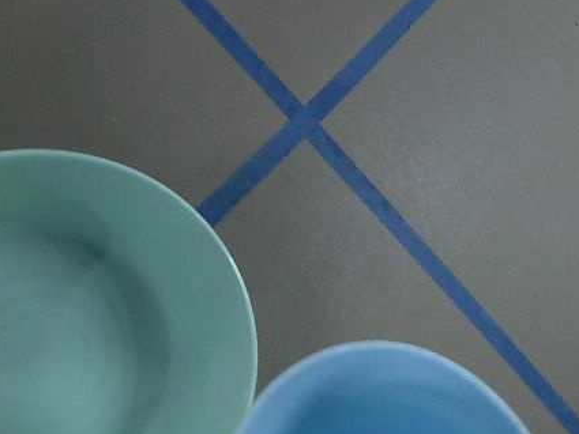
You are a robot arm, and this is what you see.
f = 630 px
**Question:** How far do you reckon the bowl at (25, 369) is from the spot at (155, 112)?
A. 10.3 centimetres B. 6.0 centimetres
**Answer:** A

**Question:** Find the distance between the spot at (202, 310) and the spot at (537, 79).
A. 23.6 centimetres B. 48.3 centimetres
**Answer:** A

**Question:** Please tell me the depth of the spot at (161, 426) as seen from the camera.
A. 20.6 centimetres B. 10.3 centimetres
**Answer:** A

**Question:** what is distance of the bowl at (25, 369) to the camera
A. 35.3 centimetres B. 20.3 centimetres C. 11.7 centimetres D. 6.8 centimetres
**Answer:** B

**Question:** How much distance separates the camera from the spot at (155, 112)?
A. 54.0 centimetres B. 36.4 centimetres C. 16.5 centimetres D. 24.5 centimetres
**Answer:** D

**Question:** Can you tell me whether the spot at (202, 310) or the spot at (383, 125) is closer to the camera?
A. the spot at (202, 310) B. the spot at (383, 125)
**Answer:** A

